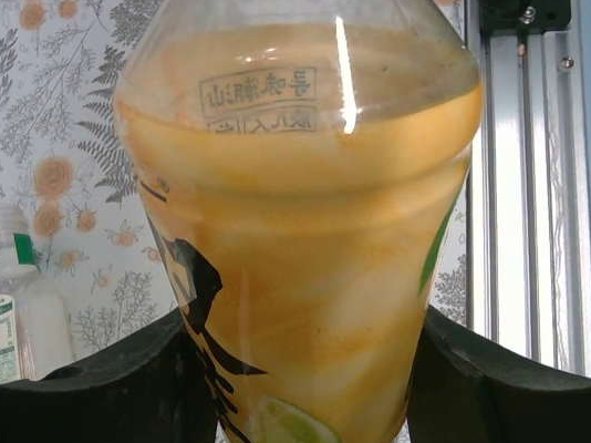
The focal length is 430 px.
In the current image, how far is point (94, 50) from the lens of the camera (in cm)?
43.1

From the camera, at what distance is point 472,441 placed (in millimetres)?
75

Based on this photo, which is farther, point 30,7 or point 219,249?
point 30,7

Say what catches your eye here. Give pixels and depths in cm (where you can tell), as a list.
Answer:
- clear bottle (1,315)
- amber bottle (300,248): 7.0 cm

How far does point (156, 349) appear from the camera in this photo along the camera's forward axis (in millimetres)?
84

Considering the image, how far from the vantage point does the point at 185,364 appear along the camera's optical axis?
0.095 metres

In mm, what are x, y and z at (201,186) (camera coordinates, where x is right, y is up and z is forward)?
(-15, 5, 70)

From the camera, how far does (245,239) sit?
71 millimetres

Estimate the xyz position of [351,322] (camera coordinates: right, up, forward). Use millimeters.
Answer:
(10, -18, 77)

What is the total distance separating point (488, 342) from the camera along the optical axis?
9.1cm

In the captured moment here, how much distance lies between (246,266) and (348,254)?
0.056ft

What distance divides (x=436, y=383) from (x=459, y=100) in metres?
0.059

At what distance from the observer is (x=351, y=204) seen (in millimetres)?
67

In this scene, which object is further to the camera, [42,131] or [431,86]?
[42,131]

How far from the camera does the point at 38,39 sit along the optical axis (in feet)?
1.459

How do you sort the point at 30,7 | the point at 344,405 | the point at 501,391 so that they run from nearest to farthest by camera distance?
the point at 501,391 → the point at 344,405 → the point at 30,7

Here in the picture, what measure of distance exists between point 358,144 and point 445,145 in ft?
0.059

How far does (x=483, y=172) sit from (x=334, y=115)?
323 mm
